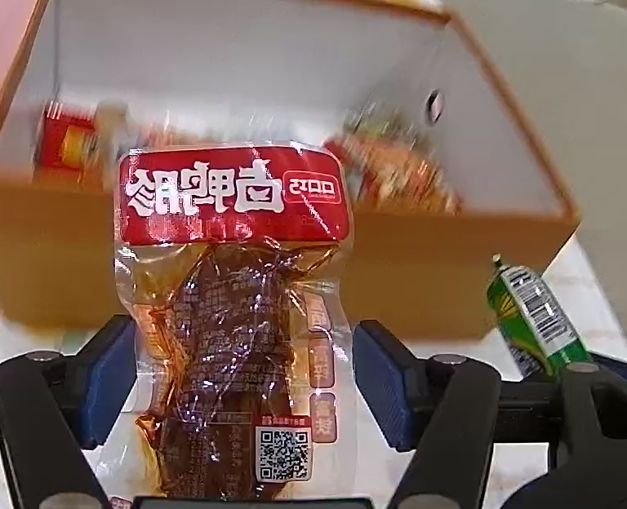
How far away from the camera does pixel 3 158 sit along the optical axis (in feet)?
0.830

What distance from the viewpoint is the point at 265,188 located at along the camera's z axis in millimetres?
160

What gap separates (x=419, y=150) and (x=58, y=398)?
1.177 feet

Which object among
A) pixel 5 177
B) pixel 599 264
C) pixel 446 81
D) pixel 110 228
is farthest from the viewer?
pixel 599 264

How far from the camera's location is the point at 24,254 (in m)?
0.248

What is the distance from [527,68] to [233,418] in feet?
2.120

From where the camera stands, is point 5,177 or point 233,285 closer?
point 233,285

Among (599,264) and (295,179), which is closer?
(295,179)

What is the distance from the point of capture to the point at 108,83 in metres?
0.420

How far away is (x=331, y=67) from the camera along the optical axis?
444mm

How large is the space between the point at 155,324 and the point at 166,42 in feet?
1.019

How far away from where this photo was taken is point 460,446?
0.258ft

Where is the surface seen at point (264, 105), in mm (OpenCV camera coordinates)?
(-37, -115, 462)

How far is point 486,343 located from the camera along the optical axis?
382 millimetres

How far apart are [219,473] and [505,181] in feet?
0.933

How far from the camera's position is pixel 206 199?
0.158 metres

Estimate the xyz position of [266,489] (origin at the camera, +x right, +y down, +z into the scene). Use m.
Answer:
(-0.010, 0.056, 0.137)

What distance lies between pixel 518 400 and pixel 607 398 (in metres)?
0.016

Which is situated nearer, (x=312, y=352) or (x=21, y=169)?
(x=312, y=352)

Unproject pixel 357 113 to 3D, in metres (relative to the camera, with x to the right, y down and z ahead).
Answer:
(0.037, -0.113, 0.482)

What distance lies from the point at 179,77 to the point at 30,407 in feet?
1.253

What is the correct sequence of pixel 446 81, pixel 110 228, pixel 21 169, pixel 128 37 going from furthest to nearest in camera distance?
pixel 446 81, pixel 128 37, pixel 21 169, pixel 110 228

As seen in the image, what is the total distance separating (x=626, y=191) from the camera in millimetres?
561
